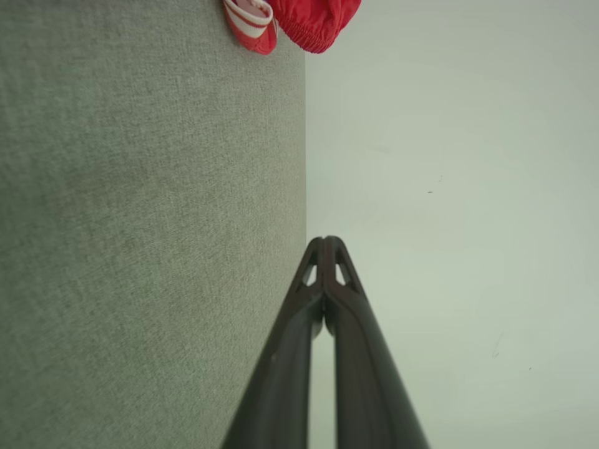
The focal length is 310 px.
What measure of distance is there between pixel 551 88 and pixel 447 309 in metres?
0.41

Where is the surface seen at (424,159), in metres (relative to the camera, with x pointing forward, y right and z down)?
(0.505, 0.213, -0.110)

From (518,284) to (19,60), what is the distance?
26.55 inches

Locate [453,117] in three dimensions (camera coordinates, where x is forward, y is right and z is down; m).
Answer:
(0.482, 0.252, -0.175)

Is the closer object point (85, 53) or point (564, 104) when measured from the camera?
point (85, 53)

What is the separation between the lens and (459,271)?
0.54m

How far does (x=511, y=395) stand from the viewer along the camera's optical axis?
561mm

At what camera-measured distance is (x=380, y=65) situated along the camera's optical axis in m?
0.49

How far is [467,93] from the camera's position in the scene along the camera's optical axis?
471 mm

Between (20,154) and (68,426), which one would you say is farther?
(68,426)

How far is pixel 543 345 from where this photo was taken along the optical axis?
0.53m

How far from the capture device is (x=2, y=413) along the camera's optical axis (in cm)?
9.8

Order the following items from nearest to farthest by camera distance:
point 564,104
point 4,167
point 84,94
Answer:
point 4,167, point 84,94, point 564,104

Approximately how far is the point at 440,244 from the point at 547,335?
0.28 meters

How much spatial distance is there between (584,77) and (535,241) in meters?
0.27

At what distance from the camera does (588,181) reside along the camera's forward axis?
46.3 cm

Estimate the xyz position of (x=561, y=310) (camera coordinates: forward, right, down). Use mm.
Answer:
(519, 495, 163)

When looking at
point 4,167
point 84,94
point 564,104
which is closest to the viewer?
point 4,167

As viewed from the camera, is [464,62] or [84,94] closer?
[84,94]

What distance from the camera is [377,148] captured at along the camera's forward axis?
517 mm

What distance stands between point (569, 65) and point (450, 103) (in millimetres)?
188

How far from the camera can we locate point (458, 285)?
0.54 m
